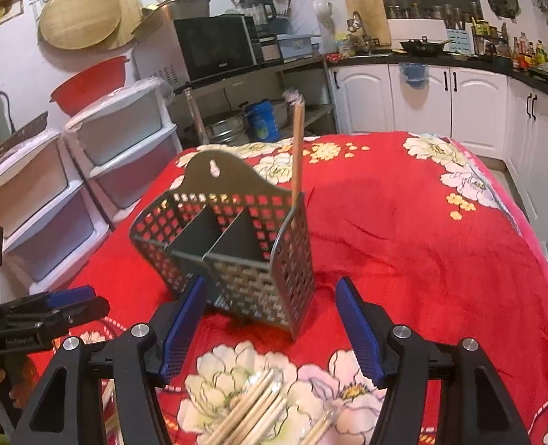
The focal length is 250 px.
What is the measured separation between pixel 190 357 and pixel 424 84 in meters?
1.73

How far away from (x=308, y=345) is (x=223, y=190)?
0.564 ft

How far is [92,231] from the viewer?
62.8 cm

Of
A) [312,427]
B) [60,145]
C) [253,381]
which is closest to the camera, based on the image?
[312,427]

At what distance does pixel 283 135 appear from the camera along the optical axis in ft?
3.96

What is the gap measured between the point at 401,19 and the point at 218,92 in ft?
5.24

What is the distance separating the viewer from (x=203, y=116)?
121.8 cm

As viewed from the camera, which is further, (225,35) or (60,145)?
(225,35)

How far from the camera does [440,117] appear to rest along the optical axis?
127.1cm

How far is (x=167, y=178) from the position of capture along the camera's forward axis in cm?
60.8

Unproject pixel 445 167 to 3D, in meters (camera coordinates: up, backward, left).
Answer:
(0.101, -0.386, -0.321)

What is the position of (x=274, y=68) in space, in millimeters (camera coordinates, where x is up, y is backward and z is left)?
(736, -1051, -2)

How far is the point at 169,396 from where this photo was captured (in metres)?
0.19

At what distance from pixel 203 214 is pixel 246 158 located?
334 mm

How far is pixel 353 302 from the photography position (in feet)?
0.31

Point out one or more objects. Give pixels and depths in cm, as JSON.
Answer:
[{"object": "dark perforated utensil caddy", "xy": [257, 277], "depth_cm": 18.6}]

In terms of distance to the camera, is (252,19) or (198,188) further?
(252,19)

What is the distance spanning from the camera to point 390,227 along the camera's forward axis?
0.984 feet
